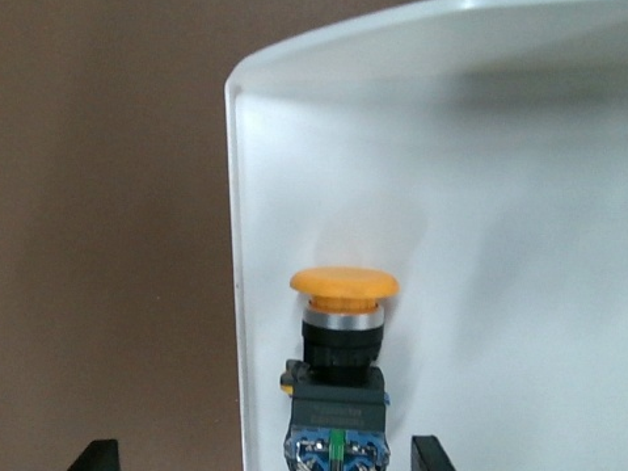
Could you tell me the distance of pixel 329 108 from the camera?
0.205m

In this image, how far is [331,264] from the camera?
21.0 cm

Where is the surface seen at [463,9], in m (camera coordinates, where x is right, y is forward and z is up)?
(0.040, 0.138, 0.060)

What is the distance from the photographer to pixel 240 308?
0.699 ft

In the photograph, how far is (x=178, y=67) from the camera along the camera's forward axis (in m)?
0.422

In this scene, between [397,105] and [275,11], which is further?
[275,11]

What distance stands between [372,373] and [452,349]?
0.040m

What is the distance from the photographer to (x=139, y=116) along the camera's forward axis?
0.424 metres

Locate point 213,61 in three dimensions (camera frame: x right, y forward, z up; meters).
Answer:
(-0.083, 0.421, 0.142)

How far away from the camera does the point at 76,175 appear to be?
0.427m

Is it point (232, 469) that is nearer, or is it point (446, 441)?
point (446, 441)

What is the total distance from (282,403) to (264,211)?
0.081m

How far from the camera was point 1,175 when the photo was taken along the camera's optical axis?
430 mm

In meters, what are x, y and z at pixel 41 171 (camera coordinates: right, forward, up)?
(-0.233, 0.428, 0.055)

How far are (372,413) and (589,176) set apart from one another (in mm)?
127

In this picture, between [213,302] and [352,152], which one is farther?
[213,302]

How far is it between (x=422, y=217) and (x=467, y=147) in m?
0.033

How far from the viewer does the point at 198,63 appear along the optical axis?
1.382 feet

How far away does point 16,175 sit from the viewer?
429 mm

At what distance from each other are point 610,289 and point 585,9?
4.59 inches

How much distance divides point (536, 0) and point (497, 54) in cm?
4.3
